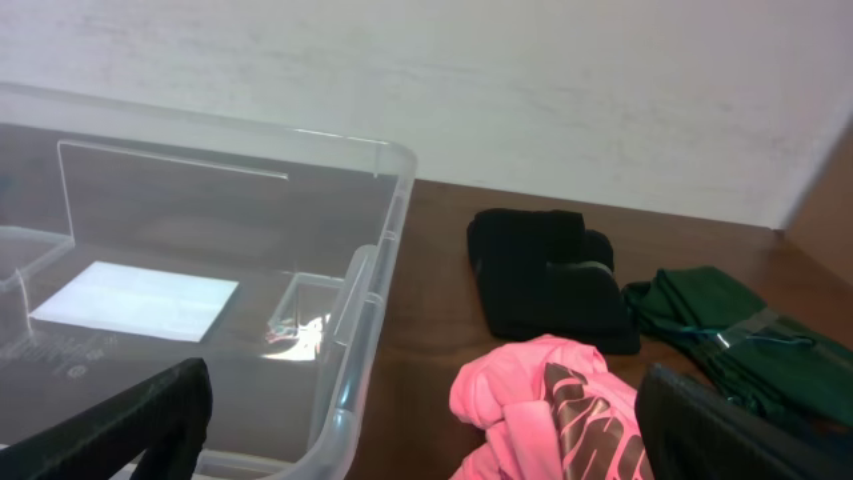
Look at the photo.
If this photo were printed on thin paper and viewed from the printed side, on which side would the container @ (247, 211) be: right or left?
1: left 2: right
1
For the container @ (247, 211) to come late in a sideways sweep across the picture, which side should the sweep start on, right or left?
1: right 2: left
1
Placing a thin print of this photo face down on a lightbox and looking down through the paper, which side would the green garment @ (777, 367) appear on: right or left?
1: left 2: right
1
If the gripper is at the image centre, which way, right or left, must it move in the image to get away from the green garment @ (777, 367)?
1: right 2: left
2
